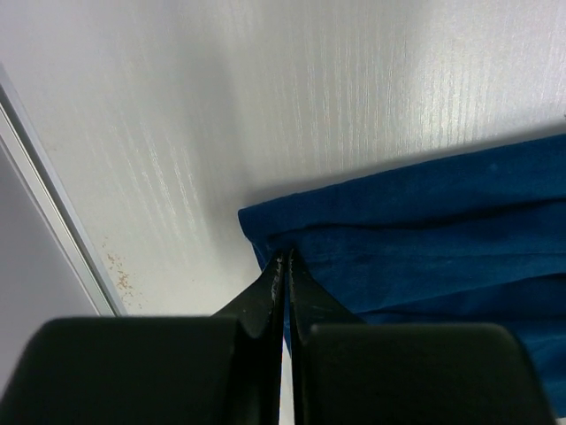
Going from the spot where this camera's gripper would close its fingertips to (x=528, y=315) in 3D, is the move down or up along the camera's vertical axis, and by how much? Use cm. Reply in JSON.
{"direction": "down", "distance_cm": 3.1}

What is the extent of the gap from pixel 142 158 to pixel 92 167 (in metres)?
0.02

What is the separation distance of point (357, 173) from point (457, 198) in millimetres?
44

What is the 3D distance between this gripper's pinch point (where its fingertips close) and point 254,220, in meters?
0.02

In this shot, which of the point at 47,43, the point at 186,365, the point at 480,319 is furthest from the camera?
the point at 480,319

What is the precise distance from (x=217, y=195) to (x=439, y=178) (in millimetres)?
92

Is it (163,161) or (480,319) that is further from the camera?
(480,319)

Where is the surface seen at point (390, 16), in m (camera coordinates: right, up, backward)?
(0.034, 0.066, -0.115)

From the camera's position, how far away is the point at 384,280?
160 millimetres

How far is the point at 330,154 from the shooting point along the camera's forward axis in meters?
0.14

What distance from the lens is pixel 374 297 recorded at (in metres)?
0.16

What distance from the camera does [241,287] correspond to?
17.5cm

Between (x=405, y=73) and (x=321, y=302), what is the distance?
88 millimetres

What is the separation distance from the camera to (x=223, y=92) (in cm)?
12.8

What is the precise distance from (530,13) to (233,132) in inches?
4.33

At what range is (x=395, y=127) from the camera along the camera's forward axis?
0.440 feet

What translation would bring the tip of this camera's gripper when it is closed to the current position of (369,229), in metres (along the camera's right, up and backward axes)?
(0.037, 0.012, -0.001)

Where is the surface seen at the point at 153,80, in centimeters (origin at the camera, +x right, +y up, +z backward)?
(-4.9, 4.9, -12.6)

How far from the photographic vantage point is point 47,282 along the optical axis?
209mm

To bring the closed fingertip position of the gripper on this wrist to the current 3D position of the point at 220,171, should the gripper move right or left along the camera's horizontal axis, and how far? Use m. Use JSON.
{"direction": "left", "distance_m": 0.026}

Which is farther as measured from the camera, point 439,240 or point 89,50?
point 439,240

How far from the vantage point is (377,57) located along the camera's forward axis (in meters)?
0.12

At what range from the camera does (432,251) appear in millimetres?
152

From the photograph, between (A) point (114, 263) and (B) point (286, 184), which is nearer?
(B) point (286, 184)

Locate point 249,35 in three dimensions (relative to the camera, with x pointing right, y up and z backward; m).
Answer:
(-0.013, 0.061, -0.119)

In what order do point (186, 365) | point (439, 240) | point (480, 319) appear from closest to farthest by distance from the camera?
1. point (186, 365)
2. point (439, 240)
3. point (480, 319)

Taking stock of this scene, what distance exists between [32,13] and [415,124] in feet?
0.46
